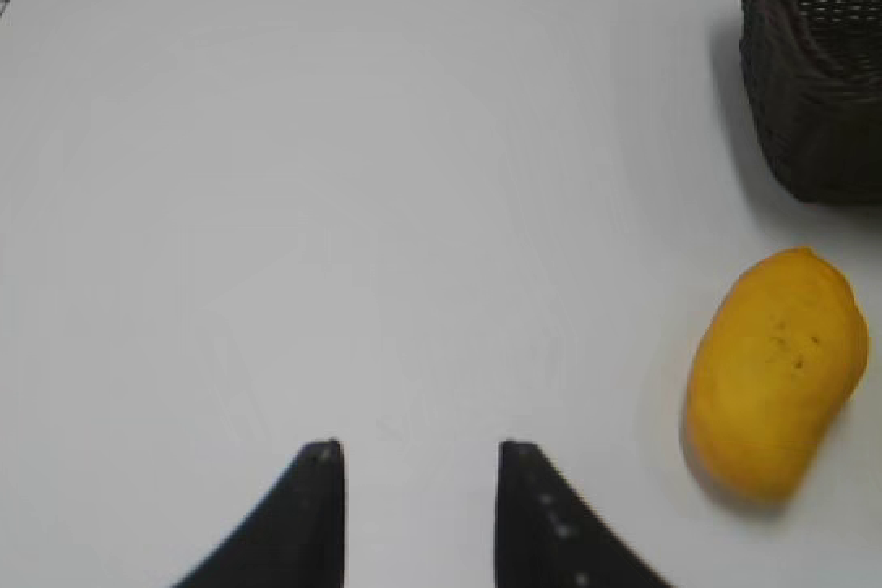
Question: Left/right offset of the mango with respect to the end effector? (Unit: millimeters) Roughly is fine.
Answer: Right by 147 mm.

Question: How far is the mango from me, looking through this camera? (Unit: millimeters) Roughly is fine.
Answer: 324 mm.

